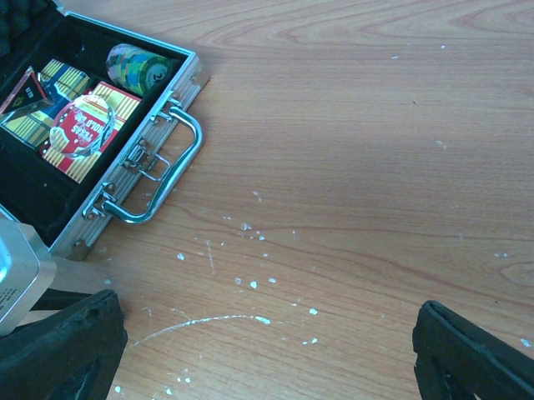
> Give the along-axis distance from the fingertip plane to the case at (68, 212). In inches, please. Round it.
6 inches
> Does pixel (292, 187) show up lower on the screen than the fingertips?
no
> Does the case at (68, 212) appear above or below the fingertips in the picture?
above
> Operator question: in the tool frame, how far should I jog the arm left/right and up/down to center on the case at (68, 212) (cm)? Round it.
left: 16 centimeters, then down: 5 centimeters
